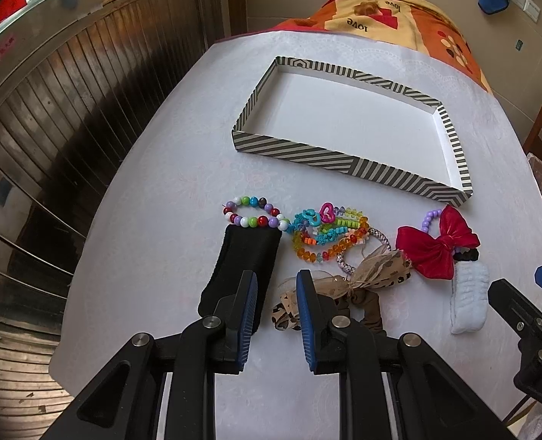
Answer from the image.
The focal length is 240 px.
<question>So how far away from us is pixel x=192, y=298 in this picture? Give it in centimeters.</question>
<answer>21.2 centimeters.</answer>
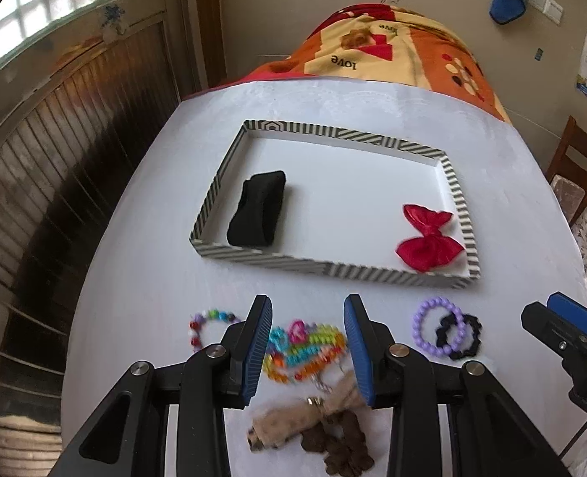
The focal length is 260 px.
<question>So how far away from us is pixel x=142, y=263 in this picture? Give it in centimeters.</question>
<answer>28.0 centimeters.</answer>
